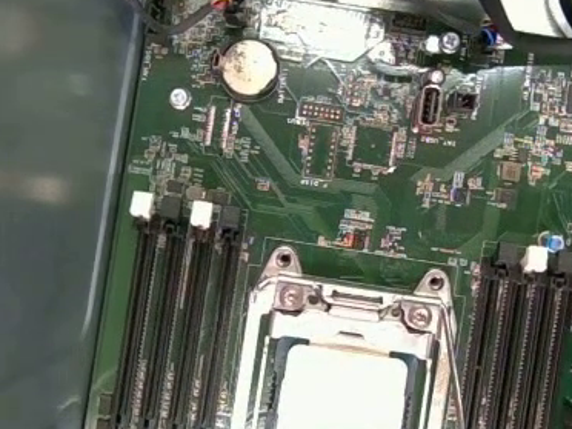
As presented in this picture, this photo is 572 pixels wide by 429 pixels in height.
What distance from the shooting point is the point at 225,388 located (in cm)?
22.2

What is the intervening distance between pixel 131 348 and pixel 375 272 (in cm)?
9.1

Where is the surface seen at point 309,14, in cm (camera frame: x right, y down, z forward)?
(0.9, -7.4, 22.2)

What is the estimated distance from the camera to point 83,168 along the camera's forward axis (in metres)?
0.196

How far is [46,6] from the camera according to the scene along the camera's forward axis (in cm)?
15.4

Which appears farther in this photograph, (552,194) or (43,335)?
(552,194)

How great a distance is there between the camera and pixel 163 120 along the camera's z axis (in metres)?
0.225

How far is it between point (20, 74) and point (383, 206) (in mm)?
127

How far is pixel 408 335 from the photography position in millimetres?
214

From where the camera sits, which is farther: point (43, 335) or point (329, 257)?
point (329, 257)

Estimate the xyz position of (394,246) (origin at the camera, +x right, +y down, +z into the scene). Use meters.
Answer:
(0.040, 0.012, 0.220)

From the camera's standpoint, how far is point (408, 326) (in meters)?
0.214

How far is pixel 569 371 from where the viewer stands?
206mm

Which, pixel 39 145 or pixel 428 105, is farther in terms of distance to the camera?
pixel 428 105

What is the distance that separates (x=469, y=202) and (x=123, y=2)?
5.49 inches

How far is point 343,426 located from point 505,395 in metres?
0.059

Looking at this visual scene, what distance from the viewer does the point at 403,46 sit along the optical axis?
0.221 meters
